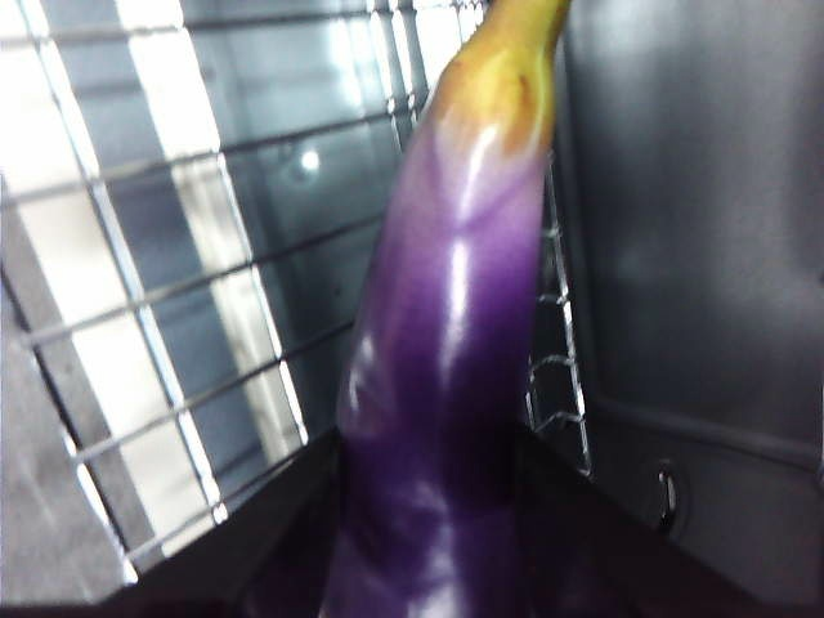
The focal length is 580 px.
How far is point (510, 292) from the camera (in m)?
0.099
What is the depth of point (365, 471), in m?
0.102
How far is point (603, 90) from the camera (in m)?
0.232
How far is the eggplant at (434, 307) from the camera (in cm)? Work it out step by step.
Physical span ≈ 3.1 cm
Opposite edges: (362, 301), (532, 316)
Span in the image = √((532 − 362)² + (316 − 301)²) = 171 px
Depth = focal length × physical span / span in the image = 580 × 3.1 / 171 = 10.5 cm
